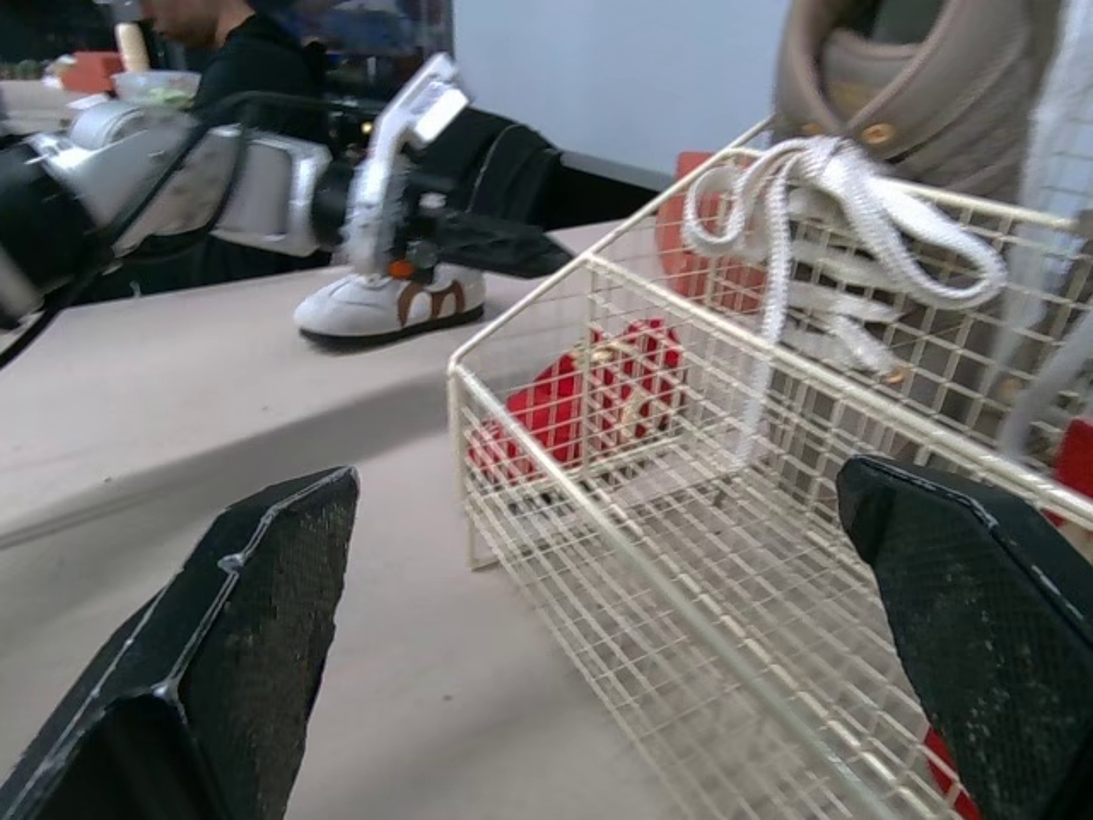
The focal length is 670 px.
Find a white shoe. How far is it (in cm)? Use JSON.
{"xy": [366, 308], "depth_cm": 49.6}
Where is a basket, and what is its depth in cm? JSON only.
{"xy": [666, 528], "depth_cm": 33.0}
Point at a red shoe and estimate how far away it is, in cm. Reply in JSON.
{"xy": [617, 417], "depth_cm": 33.3}
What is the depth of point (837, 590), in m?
0.295
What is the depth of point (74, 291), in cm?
28.4
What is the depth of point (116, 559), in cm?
30.8
